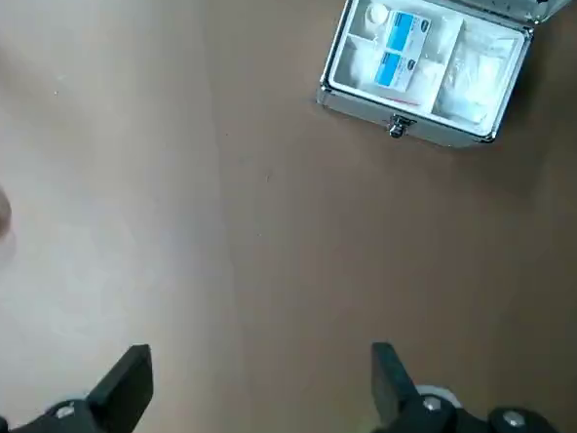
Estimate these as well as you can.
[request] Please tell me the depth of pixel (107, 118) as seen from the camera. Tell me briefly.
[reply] Around 63.1 cm.
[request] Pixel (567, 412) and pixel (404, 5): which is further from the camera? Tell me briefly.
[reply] Pixel (567, 412), it's more distant.
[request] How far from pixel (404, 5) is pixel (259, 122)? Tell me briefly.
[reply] It's about 27.0 cm.
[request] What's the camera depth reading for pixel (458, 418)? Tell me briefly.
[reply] Close to 9.5 cm.
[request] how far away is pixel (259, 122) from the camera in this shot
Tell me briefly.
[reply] Approximately 62.4 cm.
